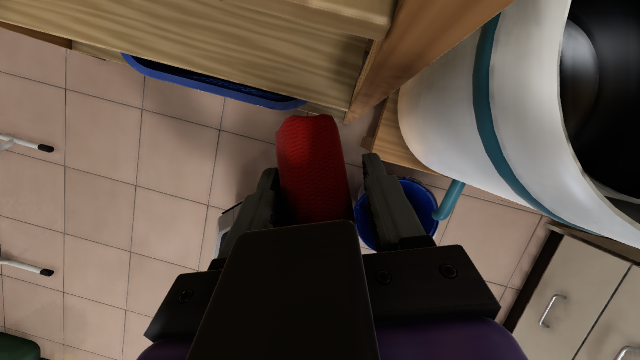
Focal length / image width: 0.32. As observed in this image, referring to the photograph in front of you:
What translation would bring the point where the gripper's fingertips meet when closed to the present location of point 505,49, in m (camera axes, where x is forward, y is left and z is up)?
(0.018, -0.144, 0.101)

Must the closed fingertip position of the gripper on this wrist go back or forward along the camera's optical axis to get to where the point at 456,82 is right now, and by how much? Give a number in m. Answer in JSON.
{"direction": "forward", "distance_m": 0.092}

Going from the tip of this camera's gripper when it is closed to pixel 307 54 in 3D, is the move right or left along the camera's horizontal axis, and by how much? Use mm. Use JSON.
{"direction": "left", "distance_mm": 24}

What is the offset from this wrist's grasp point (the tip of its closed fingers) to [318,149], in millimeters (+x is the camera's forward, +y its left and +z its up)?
(-38, 2, 14)

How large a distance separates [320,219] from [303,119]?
5.4cm

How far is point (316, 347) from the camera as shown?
34mm

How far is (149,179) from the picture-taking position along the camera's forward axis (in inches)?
38.63

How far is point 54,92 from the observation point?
93.5 cm

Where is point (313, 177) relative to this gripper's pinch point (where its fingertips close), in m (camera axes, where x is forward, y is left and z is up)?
(-0.041, 0.005, -0.001)

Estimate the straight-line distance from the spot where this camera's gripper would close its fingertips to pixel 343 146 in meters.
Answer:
0.75

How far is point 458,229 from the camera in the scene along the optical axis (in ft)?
3.04

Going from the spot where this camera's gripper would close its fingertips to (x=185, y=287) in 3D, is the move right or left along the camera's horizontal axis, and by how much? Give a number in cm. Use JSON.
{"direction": "left", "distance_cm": 4.5}

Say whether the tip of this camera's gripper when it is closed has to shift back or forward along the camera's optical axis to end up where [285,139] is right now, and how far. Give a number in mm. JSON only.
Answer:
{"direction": "back", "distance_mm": 34}

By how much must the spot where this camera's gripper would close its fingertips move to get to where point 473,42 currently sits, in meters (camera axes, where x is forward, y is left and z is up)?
(0.063, -0.150, 0.133)

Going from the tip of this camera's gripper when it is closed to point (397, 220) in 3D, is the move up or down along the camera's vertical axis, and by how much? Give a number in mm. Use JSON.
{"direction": "down", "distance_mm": 19}

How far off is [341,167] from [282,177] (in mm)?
35

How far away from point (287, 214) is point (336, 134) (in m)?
0.05

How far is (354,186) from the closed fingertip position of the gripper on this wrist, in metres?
0.78

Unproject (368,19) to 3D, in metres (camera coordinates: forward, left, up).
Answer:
(0.093, -0.020, 0.067)

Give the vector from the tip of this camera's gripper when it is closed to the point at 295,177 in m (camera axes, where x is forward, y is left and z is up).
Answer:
(-0.040, 0.014, -0.001)
